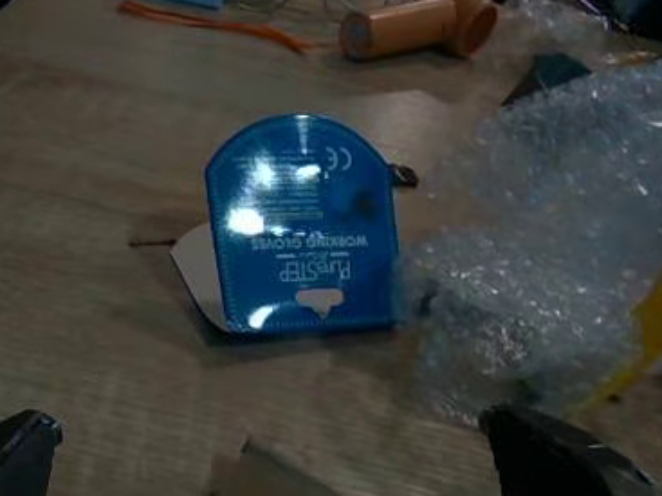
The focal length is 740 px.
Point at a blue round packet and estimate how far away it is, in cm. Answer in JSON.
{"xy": [298, 188], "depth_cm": 26.0}
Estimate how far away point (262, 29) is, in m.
0.492
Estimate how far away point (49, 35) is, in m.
0.429
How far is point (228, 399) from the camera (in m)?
0.226
